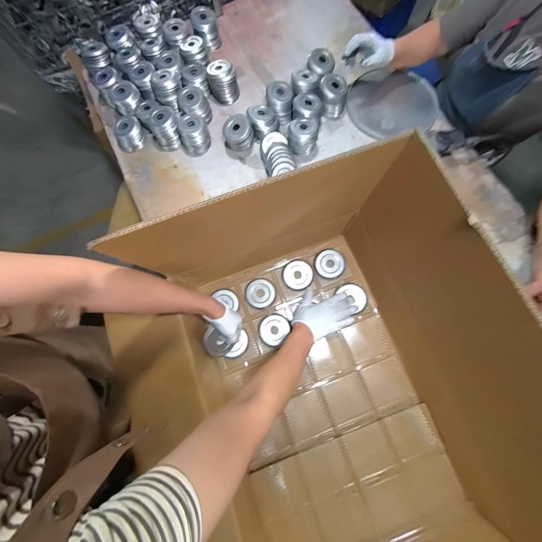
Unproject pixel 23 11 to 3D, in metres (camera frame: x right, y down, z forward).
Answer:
(-1.197, -1.256, 1.110)

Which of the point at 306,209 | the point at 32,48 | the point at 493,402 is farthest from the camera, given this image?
the point at 32,48

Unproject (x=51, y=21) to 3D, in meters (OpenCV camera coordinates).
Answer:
(-1.112, -1.264, 1.161)

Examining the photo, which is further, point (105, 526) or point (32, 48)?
point (32, 48)

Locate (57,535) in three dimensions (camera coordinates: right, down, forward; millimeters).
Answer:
(-139, 172, 150)

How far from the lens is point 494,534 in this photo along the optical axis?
17.32 inches

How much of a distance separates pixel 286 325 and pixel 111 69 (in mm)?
1031

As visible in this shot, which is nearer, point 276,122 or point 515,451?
point 515,451

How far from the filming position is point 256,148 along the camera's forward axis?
74.9 cm

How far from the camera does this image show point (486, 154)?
82.6cm

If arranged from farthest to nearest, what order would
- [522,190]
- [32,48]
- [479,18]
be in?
1. [522,190]
2. [32,48]
3. [479,18]

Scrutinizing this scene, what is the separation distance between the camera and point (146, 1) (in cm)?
107.2

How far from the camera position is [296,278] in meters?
0.615

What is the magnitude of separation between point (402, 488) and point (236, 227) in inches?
29.90

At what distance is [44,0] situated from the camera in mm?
1143

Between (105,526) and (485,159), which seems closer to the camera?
(105,526)

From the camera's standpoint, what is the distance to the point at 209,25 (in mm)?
803

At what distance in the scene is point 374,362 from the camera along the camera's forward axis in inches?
22.72

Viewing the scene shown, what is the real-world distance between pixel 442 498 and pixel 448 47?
1234 mm

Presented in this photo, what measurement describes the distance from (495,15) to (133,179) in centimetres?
112.4

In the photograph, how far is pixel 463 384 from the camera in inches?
22.03

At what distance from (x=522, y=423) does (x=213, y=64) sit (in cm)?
121.0

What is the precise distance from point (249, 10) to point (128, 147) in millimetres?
735
